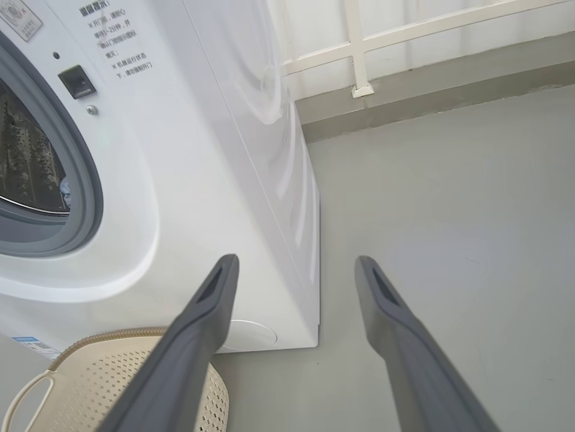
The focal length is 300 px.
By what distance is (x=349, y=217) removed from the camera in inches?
25.48

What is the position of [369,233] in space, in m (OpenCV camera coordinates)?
(0.167, 0.036, 0.597)

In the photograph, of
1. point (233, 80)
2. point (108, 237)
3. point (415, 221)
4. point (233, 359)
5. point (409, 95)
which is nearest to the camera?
point (233, 80)

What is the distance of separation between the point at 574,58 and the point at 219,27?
0.930 meters

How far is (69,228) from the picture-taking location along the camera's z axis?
0.326 m

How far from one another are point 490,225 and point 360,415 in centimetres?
38.5

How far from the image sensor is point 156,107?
20.7 centimetres

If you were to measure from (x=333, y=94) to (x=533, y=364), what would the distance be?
2.784 feet

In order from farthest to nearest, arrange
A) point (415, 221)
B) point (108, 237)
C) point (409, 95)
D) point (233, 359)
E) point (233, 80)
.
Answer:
point (409, 95), point (415, 221), point (233, 359), point (108, 237), point (233, 80)

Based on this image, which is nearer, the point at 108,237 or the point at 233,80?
the point at 233,80

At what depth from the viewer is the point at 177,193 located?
25.7cm

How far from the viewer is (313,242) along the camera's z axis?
0.532 metres

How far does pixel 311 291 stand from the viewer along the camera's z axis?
0.450 metres

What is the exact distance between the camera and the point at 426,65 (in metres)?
0.910

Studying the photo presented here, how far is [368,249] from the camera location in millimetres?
569

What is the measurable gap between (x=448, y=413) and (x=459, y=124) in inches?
33.64

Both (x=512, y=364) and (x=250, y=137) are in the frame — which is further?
(x=512, y=364)

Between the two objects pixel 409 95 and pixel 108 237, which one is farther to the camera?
pixel 409 95

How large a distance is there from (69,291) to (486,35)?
118.6cm

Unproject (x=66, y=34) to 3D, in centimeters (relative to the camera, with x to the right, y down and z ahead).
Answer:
(-15.2, -12.5, 19.4)

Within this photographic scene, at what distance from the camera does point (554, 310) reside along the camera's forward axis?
0.384m

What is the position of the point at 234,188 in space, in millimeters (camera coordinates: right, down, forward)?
(-45, -24, 249)

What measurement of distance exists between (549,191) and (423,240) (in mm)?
246
